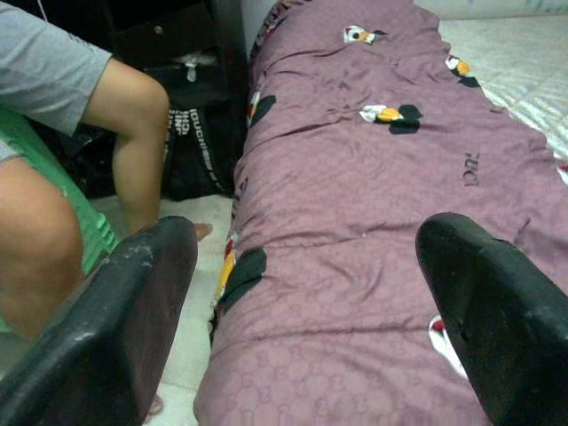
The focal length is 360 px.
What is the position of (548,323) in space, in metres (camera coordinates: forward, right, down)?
(0.056, 0.041, 0.017)

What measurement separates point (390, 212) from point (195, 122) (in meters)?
0.742

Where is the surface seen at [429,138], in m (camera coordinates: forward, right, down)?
(0.648, 0.258, -0.134)

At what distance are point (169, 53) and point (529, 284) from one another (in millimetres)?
1125

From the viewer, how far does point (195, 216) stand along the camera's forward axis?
3.806 feet

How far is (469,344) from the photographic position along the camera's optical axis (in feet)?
0.256

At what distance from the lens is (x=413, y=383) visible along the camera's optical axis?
32.5 cm

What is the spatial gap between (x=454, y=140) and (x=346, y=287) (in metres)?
0.379

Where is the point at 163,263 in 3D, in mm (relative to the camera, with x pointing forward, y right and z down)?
(75, -25, 10)

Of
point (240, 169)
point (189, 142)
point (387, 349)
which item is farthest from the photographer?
point (189, 142)

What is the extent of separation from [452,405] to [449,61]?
797 millimetres

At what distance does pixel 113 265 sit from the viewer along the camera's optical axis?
67mm

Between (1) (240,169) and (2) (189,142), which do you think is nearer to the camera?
(1) (240,169)

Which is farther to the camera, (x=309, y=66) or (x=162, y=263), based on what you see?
(x=309, y=66)

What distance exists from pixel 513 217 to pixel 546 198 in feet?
0.230

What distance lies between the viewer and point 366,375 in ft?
1.098

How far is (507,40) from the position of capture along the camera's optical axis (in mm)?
1093

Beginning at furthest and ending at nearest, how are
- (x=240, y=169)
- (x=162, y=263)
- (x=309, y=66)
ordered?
(x=309, y=66), (x=240, y=169), (x=162, y=263)

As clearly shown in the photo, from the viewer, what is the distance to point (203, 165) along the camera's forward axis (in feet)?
3.738

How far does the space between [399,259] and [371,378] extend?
157 millimetres

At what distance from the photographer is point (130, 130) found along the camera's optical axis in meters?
0.784

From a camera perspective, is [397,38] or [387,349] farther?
[397,38]

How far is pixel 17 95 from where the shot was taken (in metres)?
0.665
